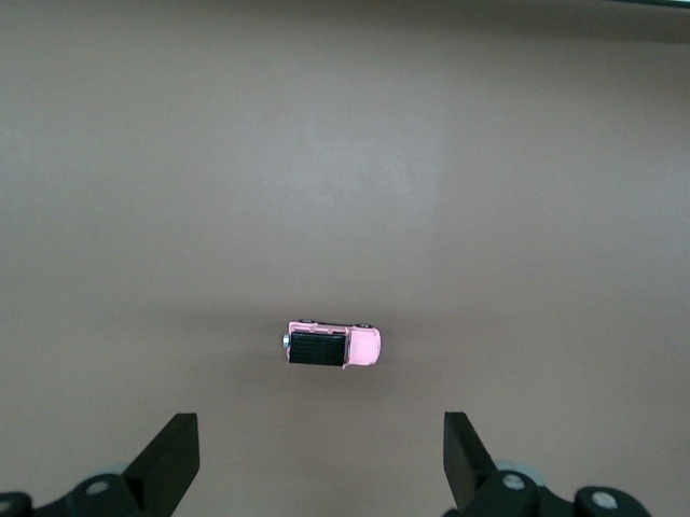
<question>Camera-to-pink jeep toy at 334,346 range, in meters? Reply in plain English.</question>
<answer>The camera is 0.543 metres from the pink jeep toy at 334,346.</answer>
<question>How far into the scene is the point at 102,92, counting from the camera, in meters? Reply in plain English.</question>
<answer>Close to 0.555 metres.</answer>
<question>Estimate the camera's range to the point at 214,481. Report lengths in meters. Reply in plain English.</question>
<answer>Looks like 0.598 metres.</answer>
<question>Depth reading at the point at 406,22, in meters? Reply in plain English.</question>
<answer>About 0.568 metres from the camera.</answer>
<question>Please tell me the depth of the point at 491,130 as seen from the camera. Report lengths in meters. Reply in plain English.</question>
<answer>0.584 metres.</answer>
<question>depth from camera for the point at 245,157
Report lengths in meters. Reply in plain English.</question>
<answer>Roughly 0.570 metres.</answer>
